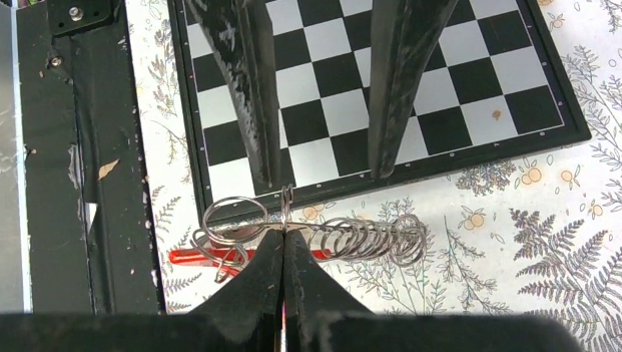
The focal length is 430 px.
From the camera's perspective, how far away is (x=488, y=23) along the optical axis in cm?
37.6

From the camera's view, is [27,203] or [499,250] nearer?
[499,250]

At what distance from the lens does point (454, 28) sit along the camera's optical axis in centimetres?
37.7

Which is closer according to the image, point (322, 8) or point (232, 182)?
point (232, 182)

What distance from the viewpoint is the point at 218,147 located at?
0.372 metres

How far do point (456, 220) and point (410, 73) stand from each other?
0.266m

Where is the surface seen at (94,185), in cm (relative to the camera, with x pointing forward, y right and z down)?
(39.7, -20.5, 0.8)

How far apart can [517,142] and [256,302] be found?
0.319m

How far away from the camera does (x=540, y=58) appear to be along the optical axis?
14.30 inches

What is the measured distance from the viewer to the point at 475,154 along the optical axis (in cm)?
34.9

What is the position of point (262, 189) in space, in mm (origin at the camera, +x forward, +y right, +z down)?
(360, -40, 11)

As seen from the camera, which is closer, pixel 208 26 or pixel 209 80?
pixel 208 26

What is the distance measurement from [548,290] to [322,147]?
0.678ft

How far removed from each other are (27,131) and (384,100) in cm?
42.5

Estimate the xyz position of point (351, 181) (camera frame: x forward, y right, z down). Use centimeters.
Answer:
(35.4, 3.2, 0.4)

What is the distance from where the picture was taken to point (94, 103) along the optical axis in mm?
420

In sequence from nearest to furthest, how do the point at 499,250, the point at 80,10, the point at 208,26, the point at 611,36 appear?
1. the point at 208,26
2. the point at 499,250
3. the point at 611,36
4. the point at 80,10

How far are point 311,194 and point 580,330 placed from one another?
0.226 metres

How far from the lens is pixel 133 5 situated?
17.50 inches

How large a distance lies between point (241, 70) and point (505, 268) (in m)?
0.303

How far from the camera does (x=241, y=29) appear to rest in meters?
0.109

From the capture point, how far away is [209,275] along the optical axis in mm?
366

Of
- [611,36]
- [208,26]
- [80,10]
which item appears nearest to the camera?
[208,26]
